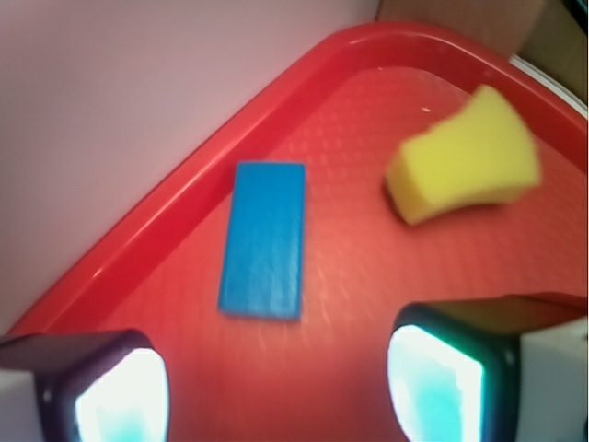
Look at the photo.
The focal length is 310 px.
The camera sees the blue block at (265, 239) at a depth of 0.125 meters.
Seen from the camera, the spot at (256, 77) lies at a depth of 0.143 meters.
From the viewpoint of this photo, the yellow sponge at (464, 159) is 0.112 meters away.
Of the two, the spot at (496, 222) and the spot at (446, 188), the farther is the spot at (496, 222).
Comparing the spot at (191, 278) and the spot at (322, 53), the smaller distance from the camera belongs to the spot at (191, 278).
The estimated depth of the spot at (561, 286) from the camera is 0.123 meters.
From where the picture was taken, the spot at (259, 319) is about 0.127 meters away.
